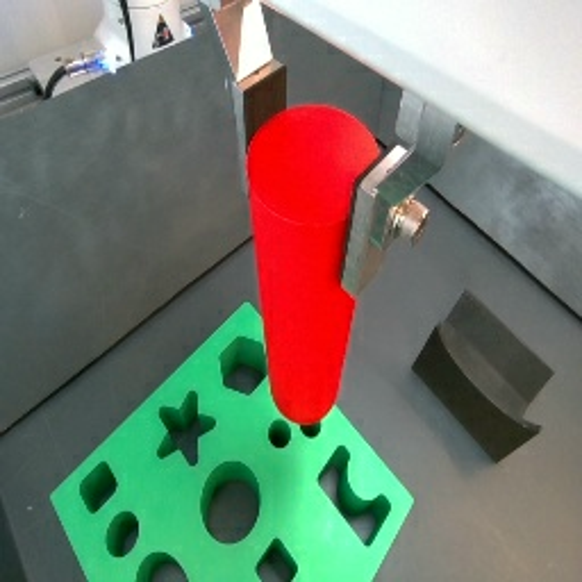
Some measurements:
| the surface at column 73, row 369 distance from the surface at column 128, row 312 | 2.9 in |
| camera range to the surface at column 273, row 139 | 5.7 in |
| the surface at column 71, row 137 depth from viewpoint | 14.7 in |
